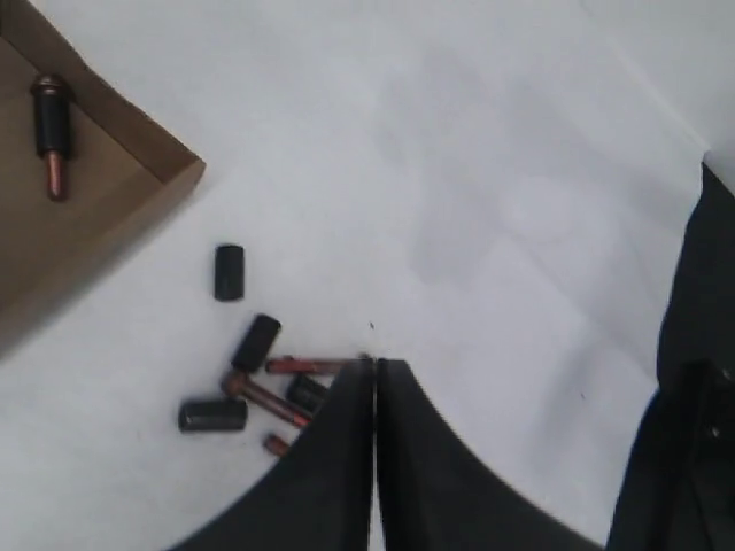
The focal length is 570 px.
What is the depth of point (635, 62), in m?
0.697
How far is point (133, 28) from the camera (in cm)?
37.4
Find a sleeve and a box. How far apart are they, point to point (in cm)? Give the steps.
Sleeve: at (229, 271), depth ≈ 33.7 cm
Box: at (103, 258), depth ≈ 29.4 cm
Offset across the image ≈ 5.4 cm
Depth offset = 33.7 - 29.4 = 4.3 cm
Total distance = √(offset across the image² + depth offset²) = √(5.4² + 4.3²) = 6.9 cm
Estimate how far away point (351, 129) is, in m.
0.441
